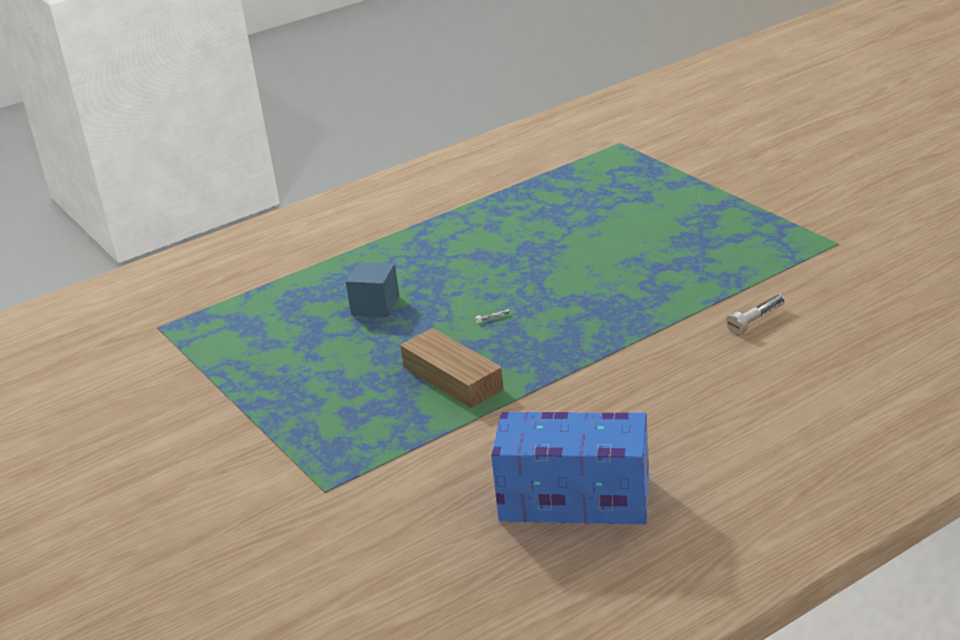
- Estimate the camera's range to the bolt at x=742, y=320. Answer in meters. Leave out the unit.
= 1.39
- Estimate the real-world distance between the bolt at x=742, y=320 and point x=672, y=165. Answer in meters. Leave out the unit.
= 0.40
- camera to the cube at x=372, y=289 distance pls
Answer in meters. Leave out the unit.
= 1.48
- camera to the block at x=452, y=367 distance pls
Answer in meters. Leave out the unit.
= 1.36
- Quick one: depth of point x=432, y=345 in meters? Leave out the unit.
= 1.39
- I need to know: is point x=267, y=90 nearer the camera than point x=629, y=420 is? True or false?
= False.
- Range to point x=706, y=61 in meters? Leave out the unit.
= 2.02
